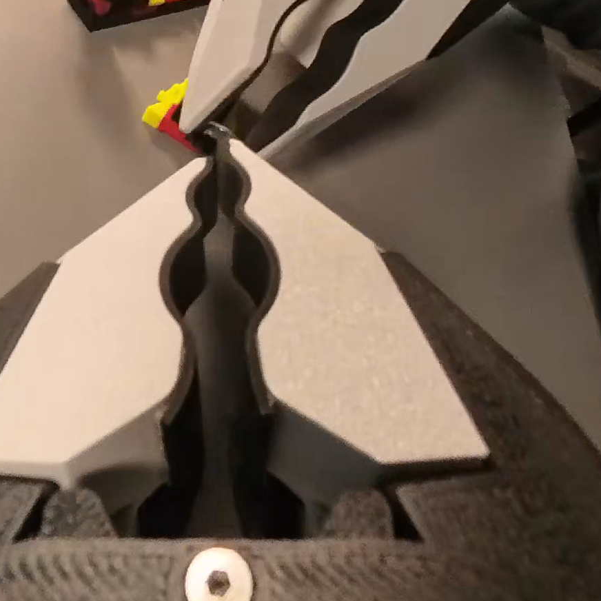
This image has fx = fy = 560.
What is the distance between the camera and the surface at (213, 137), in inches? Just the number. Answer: 5.8
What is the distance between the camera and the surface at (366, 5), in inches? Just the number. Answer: 6.0
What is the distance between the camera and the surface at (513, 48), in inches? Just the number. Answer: 13.5
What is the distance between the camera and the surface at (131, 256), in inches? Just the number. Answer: 3.6
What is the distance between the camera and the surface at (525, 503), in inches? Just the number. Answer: 2.7
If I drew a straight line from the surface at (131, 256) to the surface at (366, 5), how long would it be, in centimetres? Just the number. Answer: 11.0
